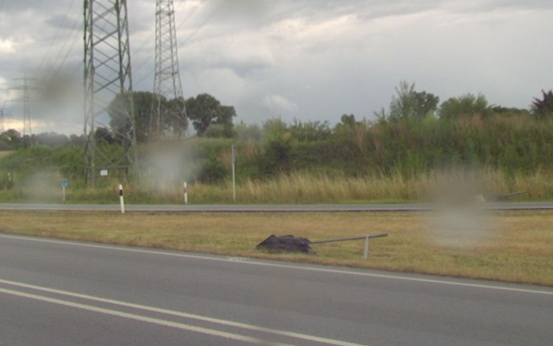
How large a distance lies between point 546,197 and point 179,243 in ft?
76.4

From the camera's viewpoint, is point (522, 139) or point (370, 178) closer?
point (370, 178)

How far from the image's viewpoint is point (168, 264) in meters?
11.4

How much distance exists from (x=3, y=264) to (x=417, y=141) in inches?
1217

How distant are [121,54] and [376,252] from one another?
32.7m

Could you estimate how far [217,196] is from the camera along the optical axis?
36247mm

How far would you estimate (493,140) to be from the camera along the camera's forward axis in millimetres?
39634

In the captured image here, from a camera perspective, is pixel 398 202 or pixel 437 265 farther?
pixel 398 202

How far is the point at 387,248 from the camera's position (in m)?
13.9

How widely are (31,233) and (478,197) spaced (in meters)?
20.8

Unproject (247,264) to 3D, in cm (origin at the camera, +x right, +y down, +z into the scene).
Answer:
(-51, 149, 1132)

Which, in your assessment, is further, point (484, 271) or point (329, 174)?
point (329, 174)

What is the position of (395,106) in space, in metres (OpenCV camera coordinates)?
(12.83, -7.06, 75.31)

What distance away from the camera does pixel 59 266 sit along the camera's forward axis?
430 inches

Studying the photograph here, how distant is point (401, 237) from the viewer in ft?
52.6

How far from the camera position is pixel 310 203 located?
3151 centimetres

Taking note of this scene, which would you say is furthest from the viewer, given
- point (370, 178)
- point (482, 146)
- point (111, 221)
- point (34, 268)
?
point (482, 146)

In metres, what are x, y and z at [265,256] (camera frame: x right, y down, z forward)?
(-0.22, 1.52, 12.76)

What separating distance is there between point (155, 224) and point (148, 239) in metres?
5.34

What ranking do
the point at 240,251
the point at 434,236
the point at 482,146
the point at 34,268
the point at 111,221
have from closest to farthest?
the point at 34,268 < the point at 240,251 < the point at 434,236 < the point at 111,221 < the point at 482,146

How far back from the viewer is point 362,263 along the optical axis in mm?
10949

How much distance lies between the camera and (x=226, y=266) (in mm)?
11140

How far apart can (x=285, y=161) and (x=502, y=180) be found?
1175 cm
